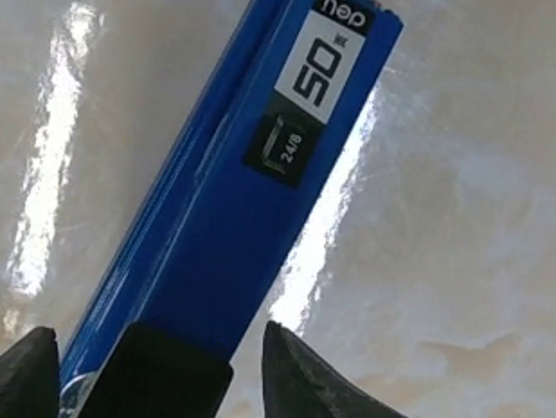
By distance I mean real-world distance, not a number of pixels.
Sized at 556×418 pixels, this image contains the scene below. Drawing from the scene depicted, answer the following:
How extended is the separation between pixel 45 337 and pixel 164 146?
0.07 meters

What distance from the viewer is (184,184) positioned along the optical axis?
169 mm

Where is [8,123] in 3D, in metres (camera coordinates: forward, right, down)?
(0.181, -0.072, -0.023)

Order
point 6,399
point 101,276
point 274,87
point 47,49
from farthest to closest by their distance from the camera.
1. point 101,276
2. point 47,49
3. point 274,87
4. point 6,399

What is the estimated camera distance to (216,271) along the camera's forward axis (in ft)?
0.49

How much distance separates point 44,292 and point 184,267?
2.73 inches

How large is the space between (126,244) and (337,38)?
0.240ft

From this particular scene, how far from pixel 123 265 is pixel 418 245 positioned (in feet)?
0.27

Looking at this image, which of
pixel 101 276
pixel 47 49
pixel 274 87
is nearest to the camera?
pixel 274 87

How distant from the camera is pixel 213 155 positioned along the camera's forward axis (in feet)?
0.49

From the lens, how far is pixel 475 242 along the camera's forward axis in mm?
205

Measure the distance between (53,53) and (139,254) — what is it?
5.7cm

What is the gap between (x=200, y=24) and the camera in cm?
17.9

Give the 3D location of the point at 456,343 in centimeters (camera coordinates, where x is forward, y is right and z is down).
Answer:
(21.4, 5.2, 4.0)

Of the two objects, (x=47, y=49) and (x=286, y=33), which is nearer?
(x=286, y=33)

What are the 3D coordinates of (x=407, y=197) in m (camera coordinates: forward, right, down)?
(0.198, 0.034, -0.003)

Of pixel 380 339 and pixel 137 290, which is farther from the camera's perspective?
pixel 380 339

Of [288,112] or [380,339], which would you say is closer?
[288,112]

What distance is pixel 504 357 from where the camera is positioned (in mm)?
217

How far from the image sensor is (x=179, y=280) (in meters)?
0.15

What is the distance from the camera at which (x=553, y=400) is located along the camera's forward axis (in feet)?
0.73

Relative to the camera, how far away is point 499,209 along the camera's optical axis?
0.20 meters
